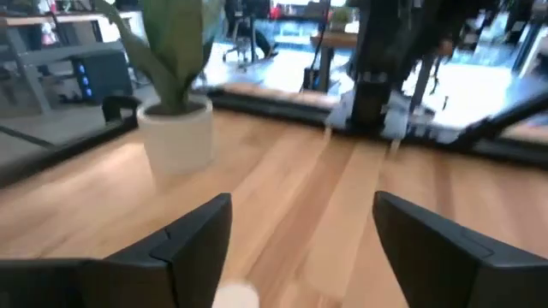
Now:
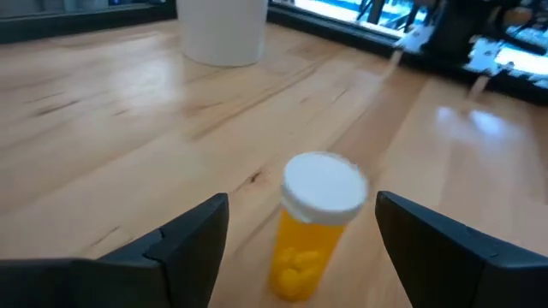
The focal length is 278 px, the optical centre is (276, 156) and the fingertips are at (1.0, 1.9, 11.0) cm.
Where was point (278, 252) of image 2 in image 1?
out of view
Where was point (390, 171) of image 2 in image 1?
[316, 249]
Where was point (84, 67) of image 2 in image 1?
[68, 199]
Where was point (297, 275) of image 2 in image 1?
out of view
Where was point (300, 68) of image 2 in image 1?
[248, 159]
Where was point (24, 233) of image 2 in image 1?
out of view
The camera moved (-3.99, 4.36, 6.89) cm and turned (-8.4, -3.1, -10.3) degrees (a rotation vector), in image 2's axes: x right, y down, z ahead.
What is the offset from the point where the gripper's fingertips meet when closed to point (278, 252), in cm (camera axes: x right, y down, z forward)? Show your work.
In image 1: out of view, so can't triangulate
Depth by eye ≈ 10.5 cm
Right of the camera = (x − centre x) × depth ÷ focal length = (278 − 276) × 10.5 ÷ 278 = 0.1 cm
Down from the camera = (y − centre y) × depth ÷ focal length = (252 − 156) × 10.5 ÷ 278 = 3.6 cm
Offset = (right, down, depth) − fingertips = (0.1, 3.6, 10.5) − (1.0, 1.9, 11.0) = (-0.9, 1.7, -0.5) cm
Between the fingers? maybe
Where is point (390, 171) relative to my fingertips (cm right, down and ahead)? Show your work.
In image 1: (316, 249)
Lens distortion: small
Corrected for the turn = (316, 249) rotated by (8.4, 3.1, 10.3) degrees = (316, 213)
Shift in x = 316 − 390 = -74 px
Pixels from centre = 316 − 276 = 40 px
Depth = (focal length × move right − pixels from centre × move ahead) ÷ shift = (278 × (-3.99) − 40 × 6.89) ÷ (-74) = (-1109.22 − 275.6) ÷ (-74) = -1384.82 ÷ (-74) = 18.7 cm
Right of the camera = (x − centre x) × depth ÷ focal length = (390 − 276) × 18.7 ÷ 278 = 7.7 cm
Down from the camera = (y − centre y) × depth ÷ focal length = (171 − 156) × 18.7 ÷ 278 = 1.0 cm
Offset = (right, down, depth) − fingertips = (7.7, 1.0, 18.7) − (1.0, 1.9, 11.0) = (6.7, -0.9, 7.7) cm
Between the fingers? no
